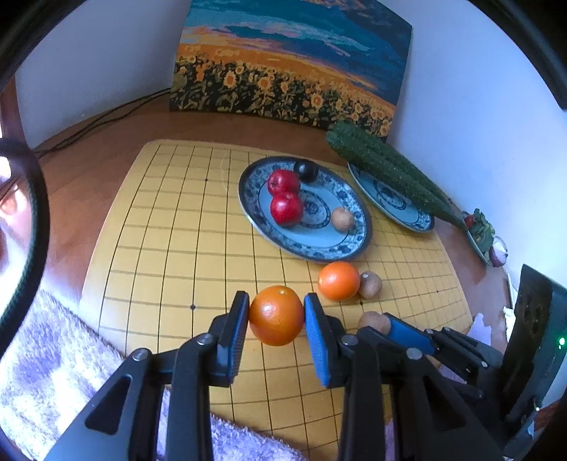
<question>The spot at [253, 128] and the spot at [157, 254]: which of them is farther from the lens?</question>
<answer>The spot at [253, 128]</answer>
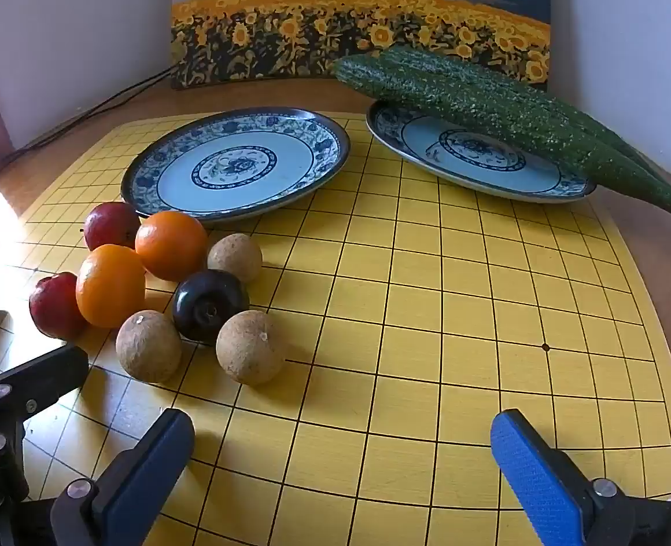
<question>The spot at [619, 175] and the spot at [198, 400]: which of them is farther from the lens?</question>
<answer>The spot at [619, 175]</answer>
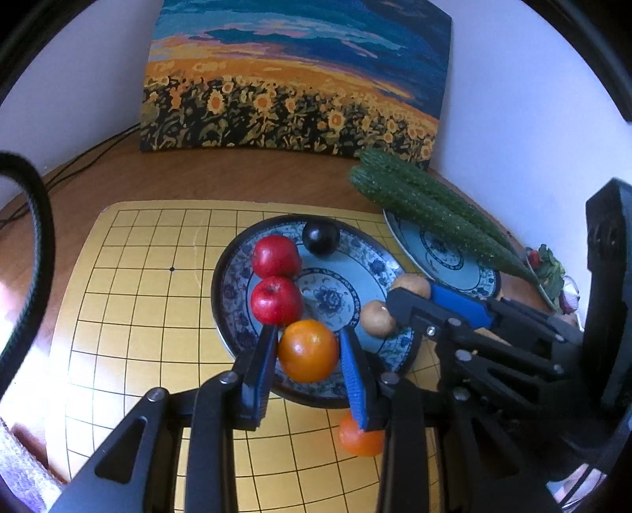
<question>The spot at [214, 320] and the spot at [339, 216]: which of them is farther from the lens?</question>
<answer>The spot at [339, 216]</answer>
